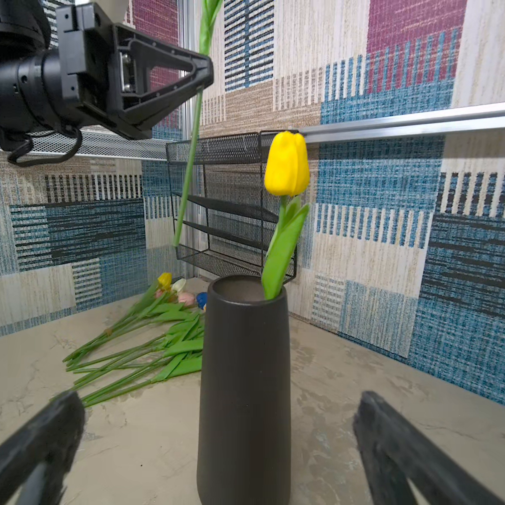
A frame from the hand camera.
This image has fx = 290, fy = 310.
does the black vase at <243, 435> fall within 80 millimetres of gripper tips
no

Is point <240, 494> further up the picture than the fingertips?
no

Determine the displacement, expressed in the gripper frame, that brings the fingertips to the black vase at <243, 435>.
right: 23 millimetres / down: 153 millimetres / forward: 86 millimetres

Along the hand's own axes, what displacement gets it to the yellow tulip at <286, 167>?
right: 50 millimetres / up: 45 millimetres / forward: 141 millimetres

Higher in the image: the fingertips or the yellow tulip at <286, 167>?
the yellow tulip at <286, 167>

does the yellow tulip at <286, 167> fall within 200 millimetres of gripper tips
yes

